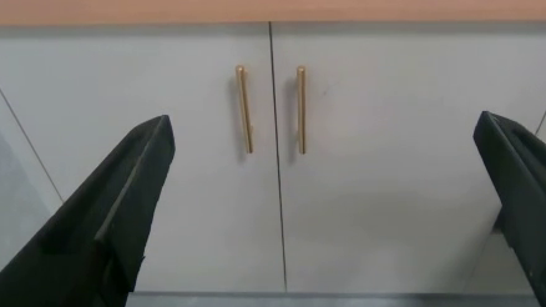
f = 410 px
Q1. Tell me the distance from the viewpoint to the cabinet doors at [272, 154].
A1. About 66.2 centimeters

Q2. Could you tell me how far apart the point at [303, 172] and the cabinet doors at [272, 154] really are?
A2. About 6.6 centimeters

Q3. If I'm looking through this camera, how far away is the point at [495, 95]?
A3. About 56.8 centimeters

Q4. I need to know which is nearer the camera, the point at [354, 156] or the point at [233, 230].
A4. The point at [354, 156]

